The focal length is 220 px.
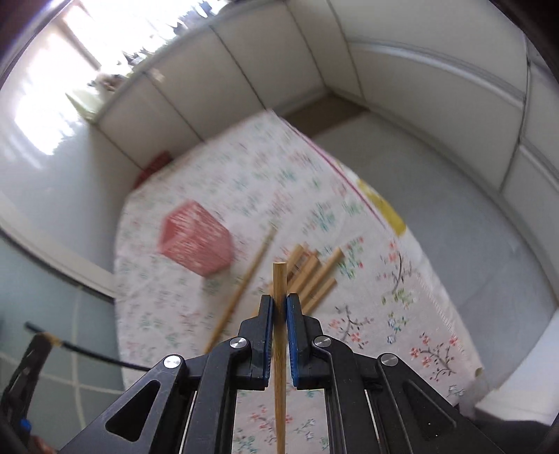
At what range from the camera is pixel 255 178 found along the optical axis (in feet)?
1.352

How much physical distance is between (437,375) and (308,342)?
18.5 cm

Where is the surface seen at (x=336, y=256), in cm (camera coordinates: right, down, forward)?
(6.9, 1.3, 26.1)

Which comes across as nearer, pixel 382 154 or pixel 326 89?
pixel 382 154

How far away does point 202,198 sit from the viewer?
0.462 meters

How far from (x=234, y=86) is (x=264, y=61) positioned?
212 millimetres

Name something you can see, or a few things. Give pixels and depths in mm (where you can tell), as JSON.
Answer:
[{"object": "bamboo chopstick", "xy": [280, 279]}, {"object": "pink basket", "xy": [196, 238], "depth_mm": 270}]

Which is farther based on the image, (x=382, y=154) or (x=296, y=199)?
(x=382, y=154)

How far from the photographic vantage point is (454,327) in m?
0.155

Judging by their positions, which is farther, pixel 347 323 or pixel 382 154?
pixel 382 154

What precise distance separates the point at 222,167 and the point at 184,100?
75.3cm

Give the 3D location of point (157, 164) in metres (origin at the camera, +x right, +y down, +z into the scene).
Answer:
(-0.678, -0.449, 0.986)

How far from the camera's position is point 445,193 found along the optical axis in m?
0.528

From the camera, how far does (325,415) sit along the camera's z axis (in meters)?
0.173

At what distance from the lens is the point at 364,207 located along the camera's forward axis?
273 mm

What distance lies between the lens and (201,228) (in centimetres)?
25.9

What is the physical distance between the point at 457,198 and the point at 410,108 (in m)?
0.390

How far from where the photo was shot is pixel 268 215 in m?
0.347
